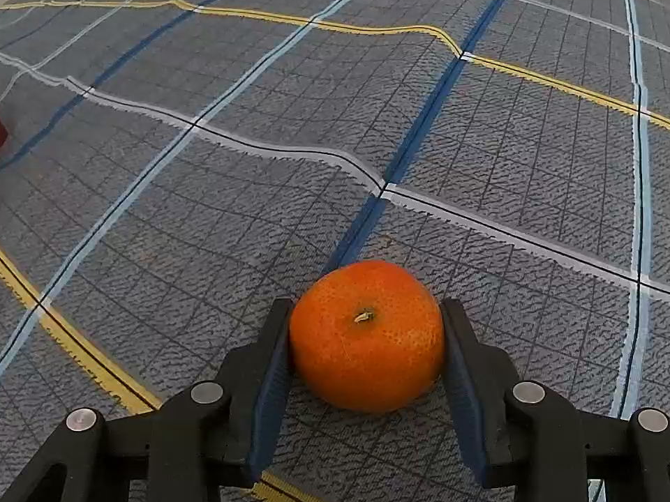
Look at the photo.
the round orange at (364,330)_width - 3.7 cm.
